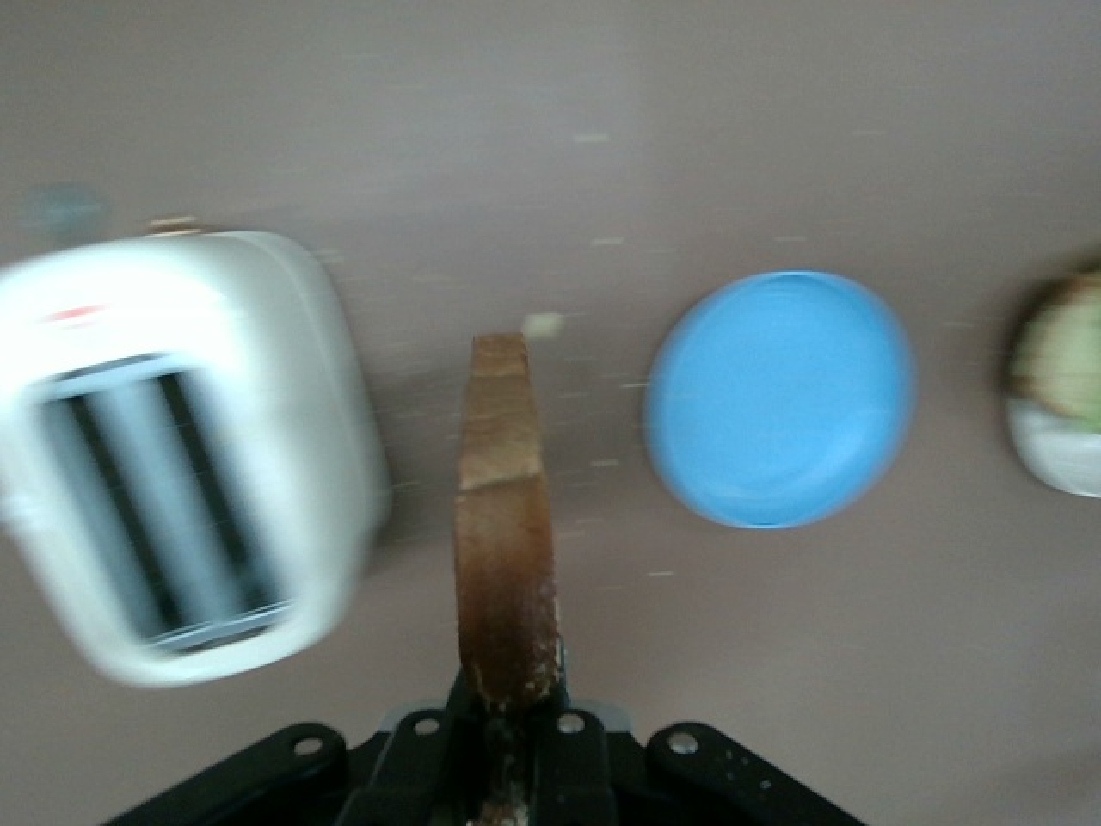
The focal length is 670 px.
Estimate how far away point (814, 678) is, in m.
0.597
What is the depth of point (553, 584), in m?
0.120
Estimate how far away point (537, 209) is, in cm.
46.0
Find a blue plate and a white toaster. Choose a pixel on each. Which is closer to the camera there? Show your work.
Blue plate: at (781, 391), depth ~ 51.6 cm
White toaster: at (196, 491), depth ~ 32.8 cm
Depths: 32.8 < 51.6
Closer to the camera: white toaster
